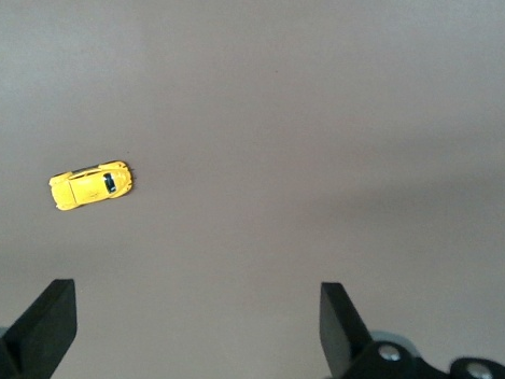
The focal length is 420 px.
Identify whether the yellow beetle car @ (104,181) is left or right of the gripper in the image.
Left!

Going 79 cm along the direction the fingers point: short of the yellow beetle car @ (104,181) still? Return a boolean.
false

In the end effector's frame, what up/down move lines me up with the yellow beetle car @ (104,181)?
Down: 3.5 cm

